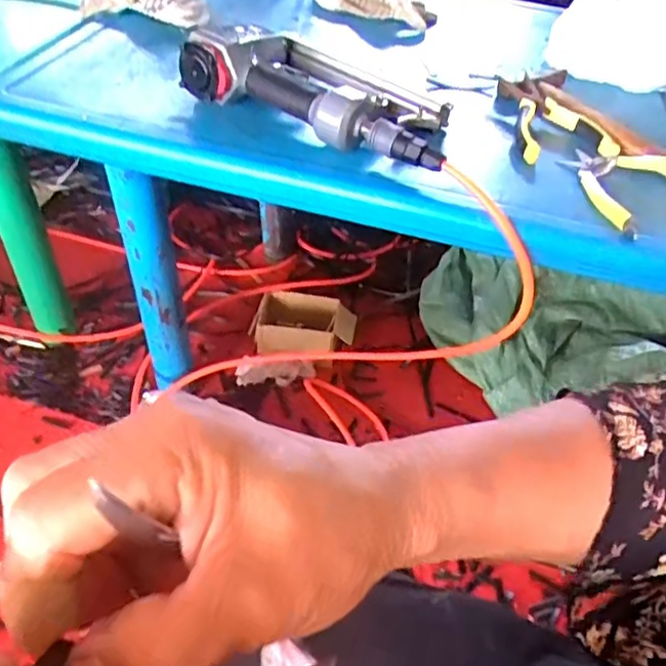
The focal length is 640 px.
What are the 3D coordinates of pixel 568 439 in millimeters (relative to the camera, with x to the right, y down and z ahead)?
(84, 38, 228)

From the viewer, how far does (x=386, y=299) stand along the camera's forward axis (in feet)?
4.21

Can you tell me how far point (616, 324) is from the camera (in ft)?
3.45

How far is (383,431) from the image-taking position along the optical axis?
99.5 centimetres

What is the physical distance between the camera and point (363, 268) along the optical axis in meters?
1.35

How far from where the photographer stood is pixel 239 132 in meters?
0.64

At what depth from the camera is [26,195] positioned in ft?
2.97

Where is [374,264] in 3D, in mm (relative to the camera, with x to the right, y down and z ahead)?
(87, -142, 1327)

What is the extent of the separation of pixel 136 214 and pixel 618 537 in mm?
678

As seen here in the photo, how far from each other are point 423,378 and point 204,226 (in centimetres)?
63.9

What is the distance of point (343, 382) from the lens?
111.3 cm

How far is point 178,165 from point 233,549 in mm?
525

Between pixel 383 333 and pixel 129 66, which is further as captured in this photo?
pixel 383 333

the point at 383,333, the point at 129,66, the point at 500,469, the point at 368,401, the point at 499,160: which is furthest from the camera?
the point at 383,333

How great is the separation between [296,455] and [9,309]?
1.16 metres

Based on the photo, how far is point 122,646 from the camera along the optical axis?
0.15 metres

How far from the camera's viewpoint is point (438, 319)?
1.16m

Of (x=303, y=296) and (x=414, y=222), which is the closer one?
(x=414, y=222)

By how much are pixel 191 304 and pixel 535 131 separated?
768mm

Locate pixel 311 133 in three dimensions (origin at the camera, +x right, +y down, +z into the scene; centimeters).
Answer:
(-2.1, -19.6, 62.4)

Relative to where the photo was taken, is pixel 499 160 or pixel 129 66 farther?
pixel 129 66

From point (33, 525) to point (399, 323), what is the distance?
109.4cm

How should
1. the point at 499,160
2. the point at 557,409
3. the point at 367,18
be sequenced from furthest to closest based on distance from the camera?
the point at 367,18, the point at 499,160, the point at 557,409
